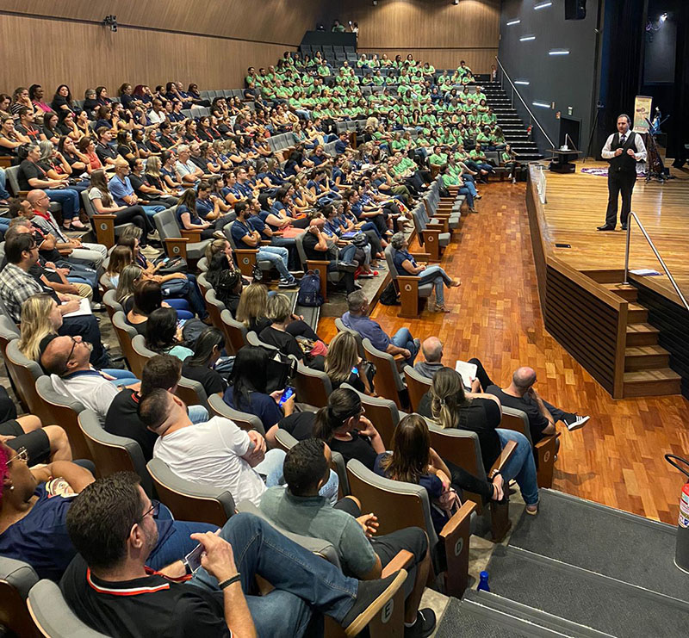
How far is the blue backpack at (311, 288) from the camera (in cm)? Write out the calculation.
Edge pixels: (310, 271), (310, 307)
Real size ~ 28.2 cm
Apparent size = 307 - 271 = 36 px
Focal length ~ 710 px
Depth = focal length * real size / apparent size = 710 * 28.2 / 36 = 556.2 cm
